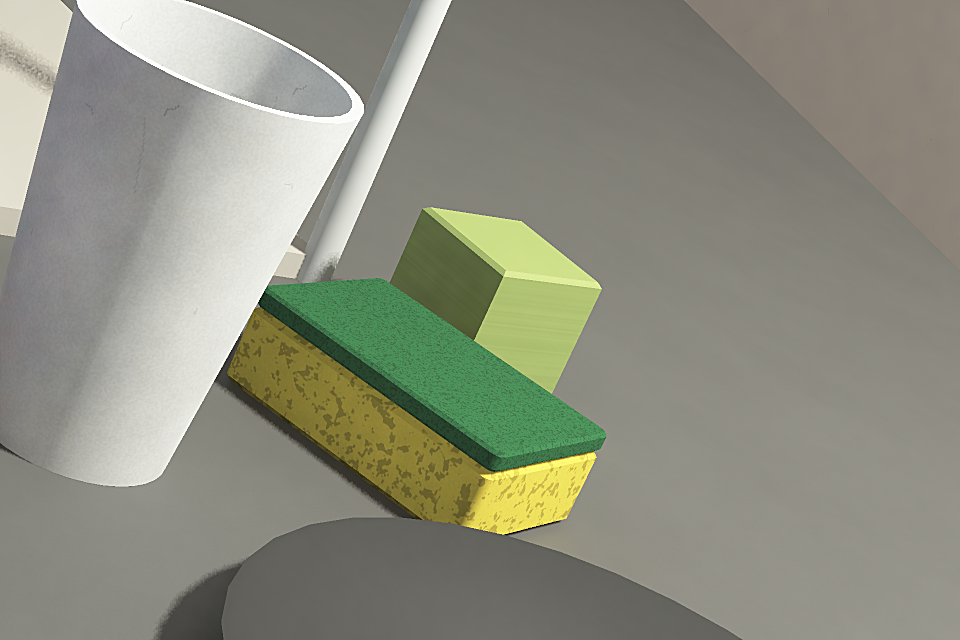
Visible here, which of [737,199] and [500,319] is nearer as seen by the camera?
[500,319]

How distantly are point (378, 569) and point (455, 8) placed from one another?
0.725 metres

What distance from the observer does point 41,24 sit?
0.832m

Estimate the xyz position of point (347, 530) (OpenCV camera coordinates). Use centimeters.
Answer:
(-3.2, 5.1, 53.4)

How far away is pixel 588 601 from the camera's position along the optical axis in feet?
1.844

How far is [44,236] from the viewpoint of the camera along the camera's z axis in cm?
51.7

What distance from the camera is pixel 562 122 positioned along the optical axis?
3.539 feet

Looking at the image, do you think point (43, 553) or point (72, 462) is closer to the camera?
point (43, 553)

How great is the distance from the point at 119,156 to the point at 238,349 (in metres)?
0.131

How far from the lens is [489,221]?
0.714 meters

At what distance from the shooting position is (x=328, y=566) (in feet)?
1.698

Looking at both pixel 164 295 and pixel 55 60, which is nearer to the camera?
pixel 164 295

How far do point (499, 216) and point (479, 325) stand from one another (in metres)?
0.213

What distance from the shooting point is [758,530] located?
2.274 ft

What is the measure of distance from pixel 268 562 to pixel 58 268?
84 millimetres

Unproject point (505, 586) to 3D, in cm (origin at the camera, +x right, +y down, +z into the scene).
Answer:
(0.6, 6.6, 55.2)

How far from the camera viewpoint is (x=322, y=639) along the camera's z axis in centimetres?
49.1

